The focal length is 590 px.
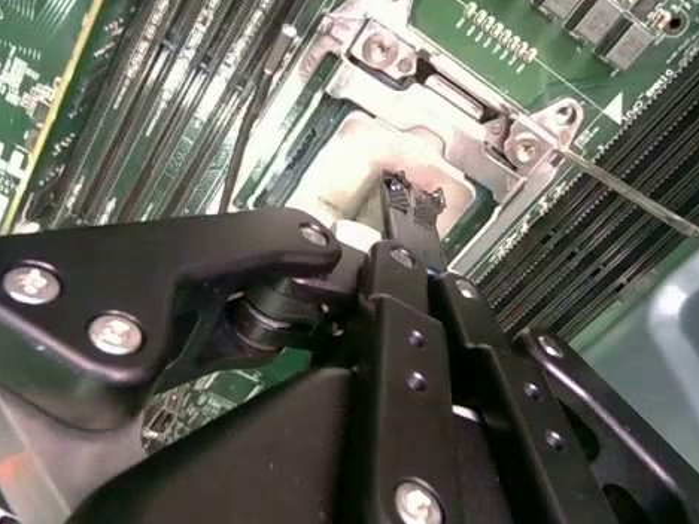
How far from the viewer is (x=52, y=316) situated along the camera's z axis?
6.9 cm

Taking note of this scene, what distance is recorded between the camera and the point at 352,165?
156 mm

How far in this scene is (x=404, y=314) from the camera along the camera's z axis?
101mm

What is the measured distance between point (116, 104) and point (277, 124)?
0.042 metres

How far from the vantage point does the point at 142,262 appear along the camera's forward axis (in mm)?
85

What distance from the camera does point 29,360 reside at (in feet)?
0.217

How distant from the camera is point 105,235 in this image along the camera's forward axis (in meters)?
0.085

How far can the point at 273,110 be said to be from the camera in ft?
0.507

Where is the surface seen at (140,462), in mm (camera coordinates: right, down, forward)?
(-23, 22, 65)

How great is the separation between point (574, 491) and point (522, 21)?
110 mm

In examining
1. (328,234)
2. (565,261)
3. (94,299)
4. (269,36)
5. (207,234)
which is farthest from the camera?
(565,261)

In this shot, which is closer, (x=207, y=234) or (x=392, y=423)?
(x=392, y=423)

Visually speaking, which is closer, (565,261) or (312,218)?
(312,218)

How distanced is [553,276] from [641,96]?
0.057 meters

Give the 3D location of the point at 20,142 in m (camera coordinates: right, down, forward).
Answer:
(-0.091, -0.033, 0.162)

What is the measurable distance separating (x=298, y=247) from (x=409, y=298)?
0.90 inches

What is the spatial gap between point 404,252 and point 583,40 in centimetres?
6.9

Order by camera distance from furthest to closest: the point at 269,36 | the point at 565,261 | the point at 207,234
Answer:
the point at 565,261, the point at 269,36, the point at 207,234

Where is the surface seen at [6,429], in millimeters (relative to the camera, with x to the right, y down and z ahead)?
(-39, 19, 67)

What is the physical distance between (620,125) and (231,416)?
131 mm

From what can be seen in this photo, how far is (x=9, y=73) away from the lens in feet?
0.498

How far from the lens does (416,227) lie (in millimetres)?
148
